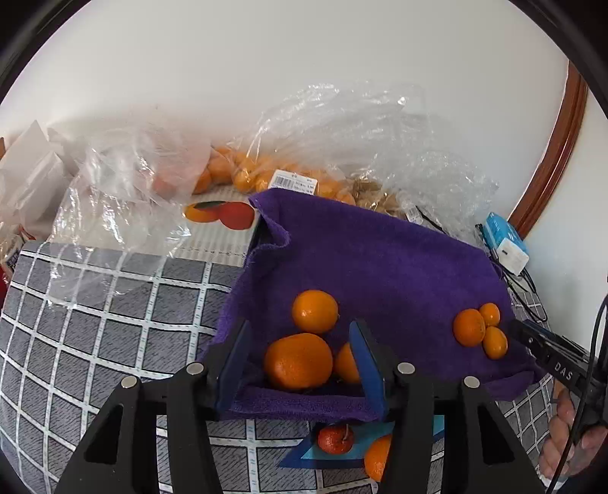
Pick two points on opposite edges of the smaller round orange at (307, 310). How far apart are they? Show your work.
True size: about 3.5 cm
Endpoints: (291, 307), (338, 317)
Size in pixels = sqrt((338 - 291)^2 + (317 - 307)^2) = 48 px
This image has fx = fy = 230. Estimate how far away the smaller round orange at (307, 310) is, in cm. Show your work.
Depth = focal length * true size / size in pixels = 230 * 3.5 / 48 = 16.8 cm
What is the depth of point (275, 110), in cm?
26.1
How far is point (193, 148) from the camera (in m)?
0.24
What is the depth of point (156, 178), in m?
0.19
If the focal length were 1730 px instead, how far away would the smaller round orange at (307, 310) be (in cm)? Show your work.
Depth = focal length * true size / size in pixels = 1730 * 3.5 / 48 = 126.1 cm
